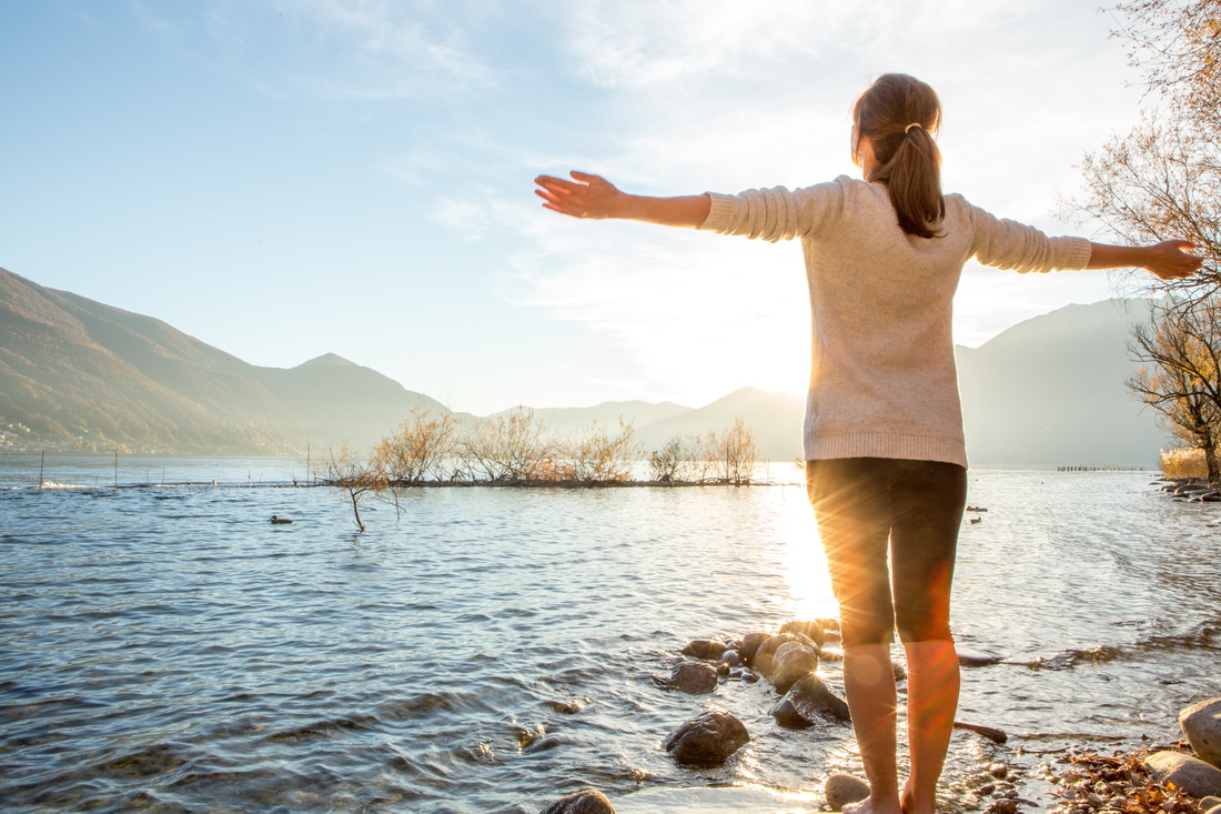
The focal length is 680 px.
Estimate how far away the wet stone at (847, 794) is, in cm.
310.5
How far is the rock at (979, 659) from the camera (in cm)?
577.0
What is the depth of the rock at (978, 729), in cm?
402.7
